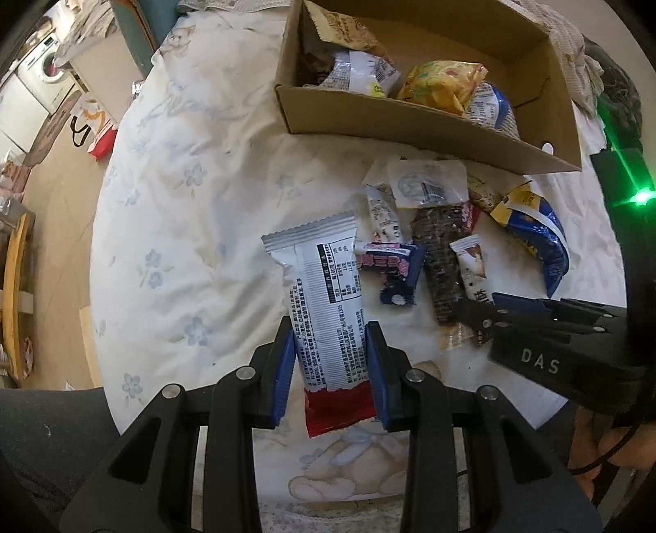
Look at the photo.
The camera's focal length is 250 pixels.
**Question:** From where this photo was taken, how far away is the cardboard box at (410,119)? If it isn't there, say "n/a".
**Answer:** about 14.9 centimeters

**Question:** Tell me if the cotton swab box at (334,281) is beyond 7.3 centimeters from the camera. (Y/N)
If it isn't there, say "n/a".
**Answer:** n/a

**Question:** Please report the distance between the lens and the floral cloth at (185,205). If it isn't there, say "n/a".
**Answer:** about 17.8 centimeters

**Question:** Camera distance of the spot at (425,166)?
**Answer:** about 18.8 centimeters

